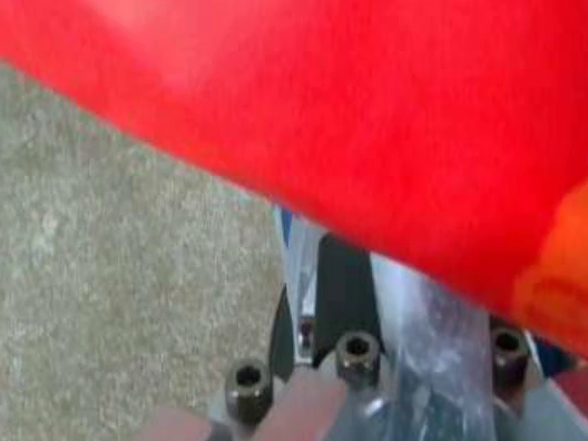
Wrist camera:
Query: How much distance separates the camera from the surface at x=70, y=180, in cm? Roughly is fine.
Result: Around 47 cm
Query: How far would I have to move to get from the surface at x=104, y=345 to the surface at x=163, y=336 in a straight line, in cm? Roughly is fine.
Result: Around 4 cm
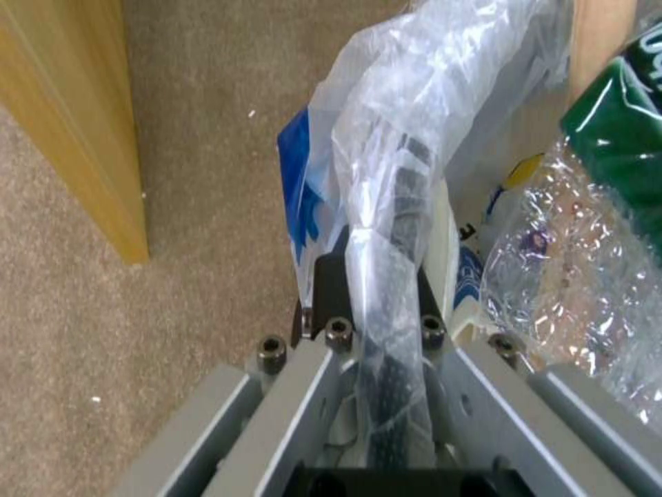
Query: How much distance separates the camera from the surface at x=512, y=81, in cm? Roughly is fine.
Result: Around 15 cm
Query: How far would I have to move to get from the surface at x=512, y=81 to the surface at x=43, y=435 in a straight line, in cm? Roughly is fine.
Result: Around 46 cm
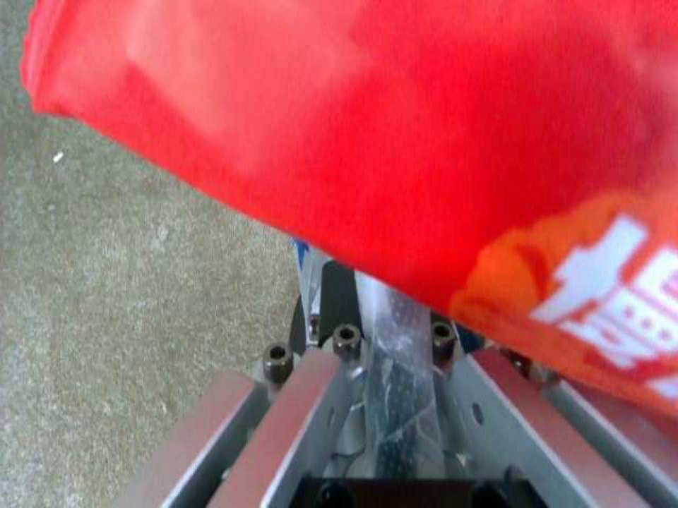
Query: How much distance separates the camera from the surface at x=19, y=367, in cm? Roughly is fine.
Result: Around 35 cm
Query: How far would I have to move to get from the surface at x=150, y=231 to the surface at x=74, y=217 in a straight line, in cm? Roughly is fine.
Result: Around 9 cm
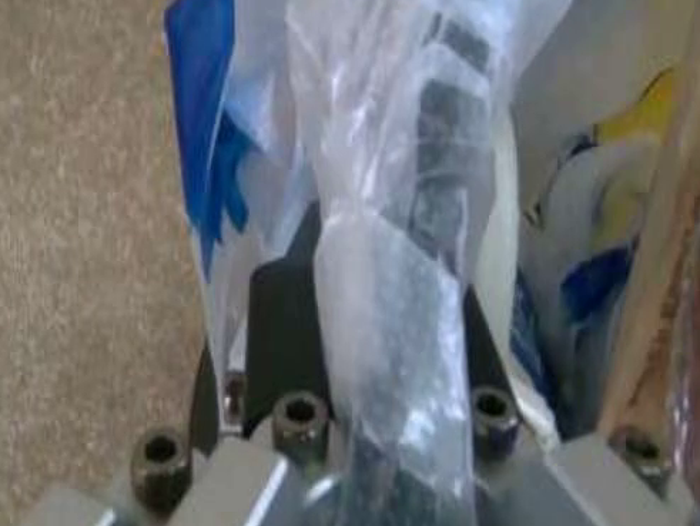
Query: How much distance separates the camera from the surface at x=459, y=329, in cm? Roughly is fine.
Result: Around 11 cm
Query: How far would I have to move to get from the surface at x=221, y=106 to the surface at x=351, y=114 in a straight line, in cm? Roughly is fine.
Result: Around 5 cm
